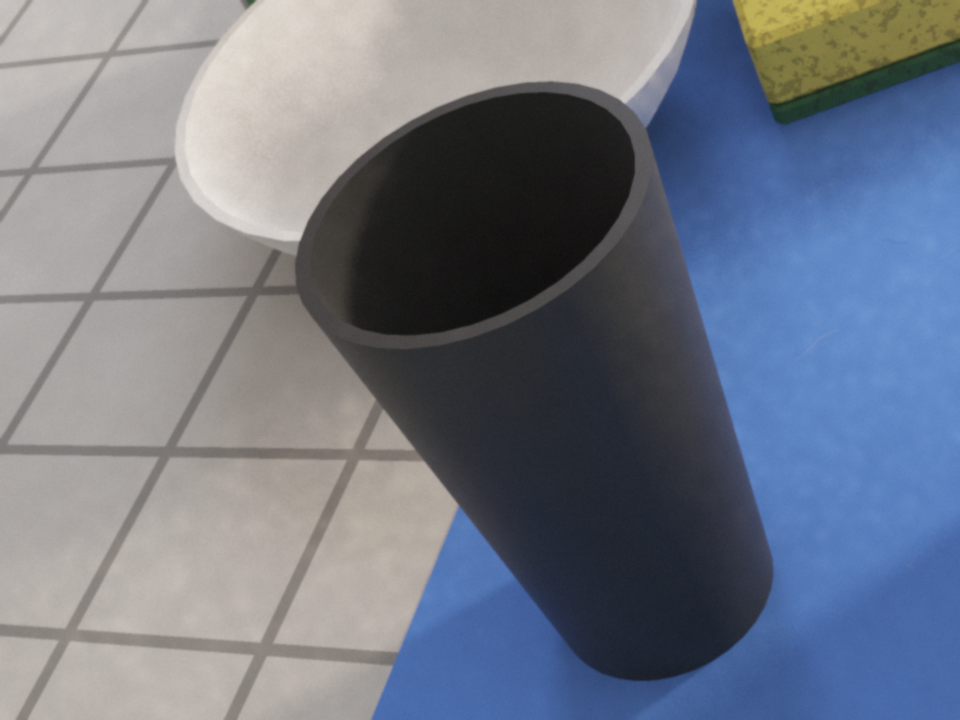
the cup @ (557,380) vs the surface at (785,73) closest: the cup @ (557,380)
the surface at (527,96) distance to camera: 37.1cm
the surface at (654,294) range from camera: 34.4cm
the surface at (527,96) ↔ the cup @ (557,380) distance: 6.1cm
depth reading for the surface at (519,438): 34.8cm
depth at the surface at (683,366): 35.9cm
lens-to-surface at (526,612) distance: 43.2cm
